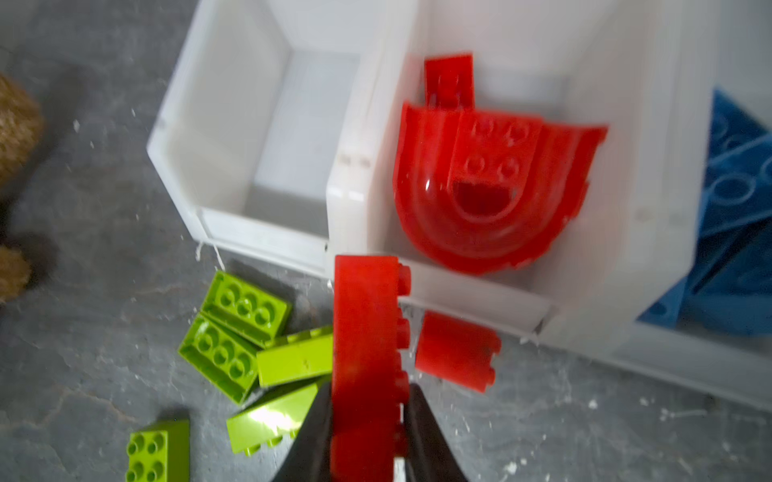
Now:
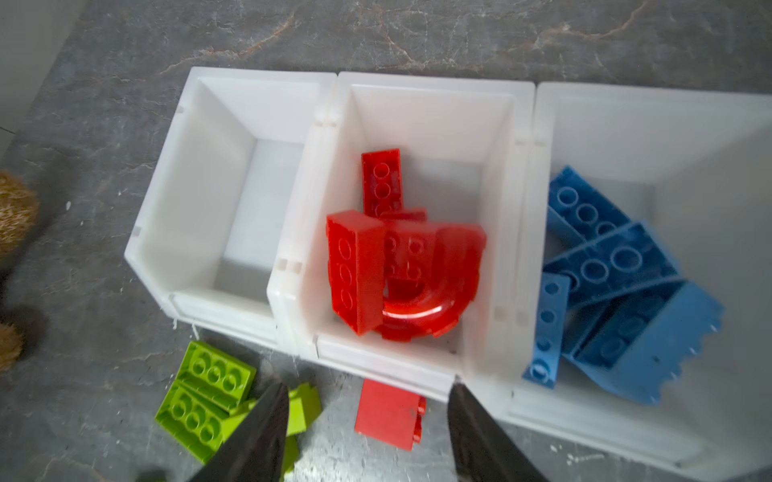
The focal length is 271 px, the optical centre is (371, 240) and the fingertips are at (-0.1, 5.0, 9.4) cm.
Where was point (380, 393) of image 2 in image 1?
[447, 328]
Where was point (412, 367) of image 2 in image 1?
[492, 296]
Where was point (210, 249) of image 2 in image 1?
[240, 169]
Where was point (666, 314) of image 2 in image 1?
out of view
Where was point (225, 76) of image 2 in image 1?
out of view
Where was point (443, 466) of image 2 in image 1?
[509, 416]
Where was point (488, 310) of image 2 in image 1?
[626, 212]
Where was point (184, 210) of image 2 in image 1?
[215, 110]
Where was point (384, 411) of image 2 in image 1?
[452, 348]
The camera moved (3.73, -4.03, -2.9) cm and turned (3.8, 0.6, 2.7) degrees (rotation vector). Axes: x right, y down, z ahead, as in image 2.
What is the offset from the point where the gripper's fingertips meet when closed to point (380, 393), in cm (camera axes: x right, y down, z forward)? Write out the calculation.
Same point in image 1: (447, 328)
Lens distortion: small
Without the rotation = (447, 328) rotated by (-3.8, -0.6, -2.7) degrees = (450, 344)
Shift in x = 450 - 380 = 70 px
Pixels from centre = 450 - 371 = 79 px
Depth = (focal length · move right - pixels from centre · move ahead) / shift = (271 · 3.73 - 79 · (-2.9)) / 70 = (1010.83 - (-229.1)) / 70 = 1239.93 / 70 = 17.7 cm
Right of the camera ≈ 0.6 cm
Down from the camera ≈ 9.4 cm
From the fingertips = (right, down, depth) - fingertips = (0.6, 9.4, 17.7) - (-0.1, 5.0, 9.4) = (0.7, 4.4, 8.3) cm
Between the fingers? no
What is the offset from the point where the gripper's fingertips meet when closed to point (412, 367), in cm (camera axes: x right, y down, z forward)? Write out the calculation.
Same point in image 1: (492, 296)
Lens distortion: small
Without the rotation = (492, 296) rotated by (-3.8, -0.6, -2.7) degrees = (493, 309)
Shift in x = 493 - 412 = 81 px
Pixels from centre = 493 - 371 = 122 px
Depth = (focal length · move right - pixels from centre · move ahead) / shift = (271 · 3.73 - 122 · (-2.9)) / 81 = (1010.83 - (-353.8)) / 81 = 1364.63 / 81 = 16.8 cm
Right of the camera ≈ 2.6 cm
Down from the camera ≈ 7.4 cm
From the fingertips = (right, down, depth) - fingertips = (2.6, 7.4, 16.8) - (-0.1, 5.0, 9.4) = (2.7, 2.4, 7.4) cm
Between the fingers? no
